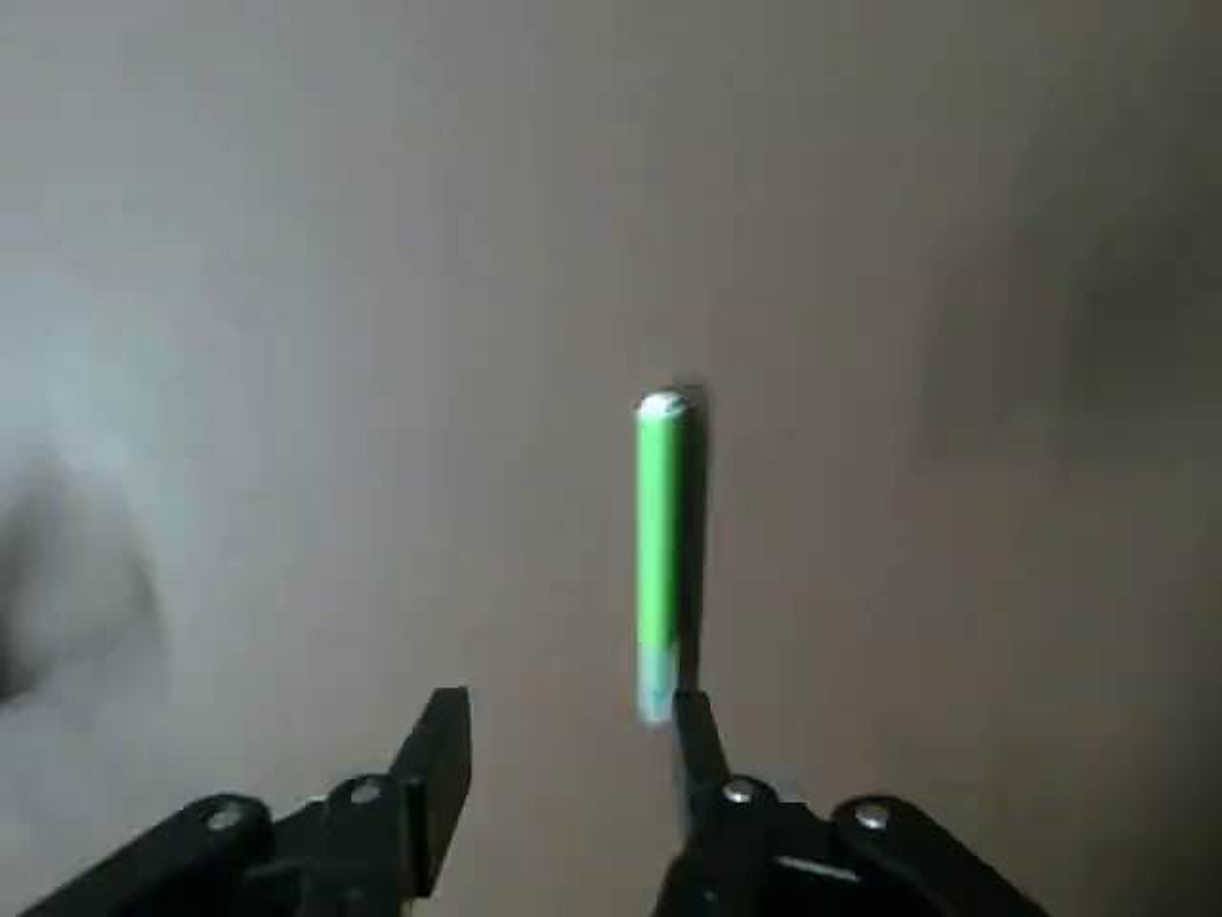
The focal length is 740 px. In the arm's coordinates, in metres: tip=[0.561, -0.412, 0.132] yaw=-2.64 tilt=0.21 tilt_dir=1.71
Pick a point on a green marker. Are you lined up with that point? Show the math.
Green marker: at (663, 411)
Where the gripper would land: (616, 508)
Gap right in the image ≈ 0.017 m
Gap up in the image ≈ 0.039 m
Image right, in the arm's axes = (cos(yaw), sin(yaw)) = (cos(-2.64), sin(-2.64)) = (-0.877, -0.481)
Image up, in the arm's axes = (-sin(yaw), cos(yaw)) = (0.481, -0.877)
Move = gap right × image right + gap up × image up = 0.017 × (-0.877, -0.481) + 0.039 × (0.481, -0.877) = (0.004, -0.042) m
Goal = tip + move = (0.561, -0.412) + (0.004, -0.042) = (0.565, -0.454) m
Length of the move = √(0.004² + (-0.042)²) = 0.042 m
Lined up (within 0.02 m)? 0.042 ≥ 0.02, so no
